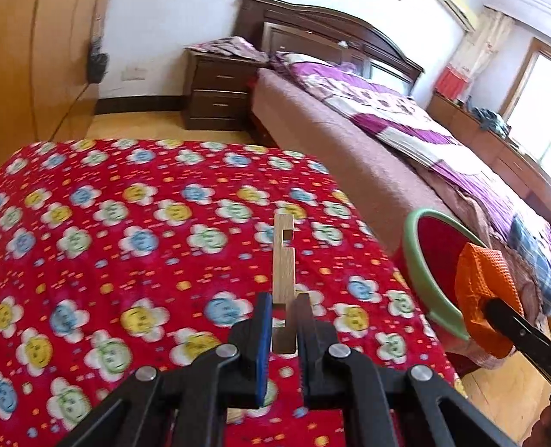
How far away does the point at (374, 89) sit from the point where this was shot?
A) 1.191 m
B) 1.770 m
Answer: B
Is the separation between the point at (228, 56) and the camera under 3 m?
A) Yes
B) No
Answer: A
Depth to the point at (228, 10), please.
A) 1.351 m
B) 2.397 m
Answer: A
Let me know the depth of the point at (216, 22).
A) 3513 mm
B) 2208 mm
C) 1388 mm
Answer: C
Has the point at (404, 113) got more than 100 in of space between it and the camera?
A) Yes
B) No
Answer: B
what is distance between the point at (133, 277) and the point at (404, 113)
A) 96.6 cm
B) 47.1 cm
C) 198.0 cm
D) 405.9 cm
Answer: C
